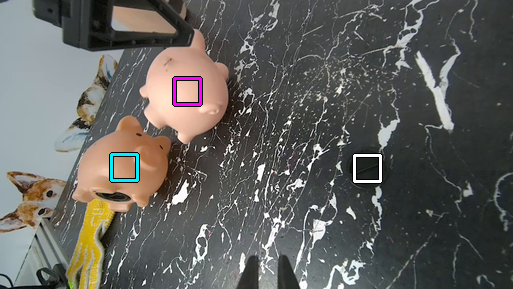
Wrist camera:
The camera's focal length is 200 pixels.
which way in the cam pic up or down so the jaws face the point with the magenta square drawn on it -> up
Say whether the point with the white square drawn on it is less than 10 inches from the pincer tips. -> yes
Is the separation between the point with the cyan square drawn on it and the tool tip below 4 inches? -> no
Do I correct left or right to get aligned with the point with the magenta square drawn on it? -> left
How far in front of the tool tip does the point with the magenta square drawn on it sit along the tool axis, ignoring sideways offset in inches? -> 7.4 inches
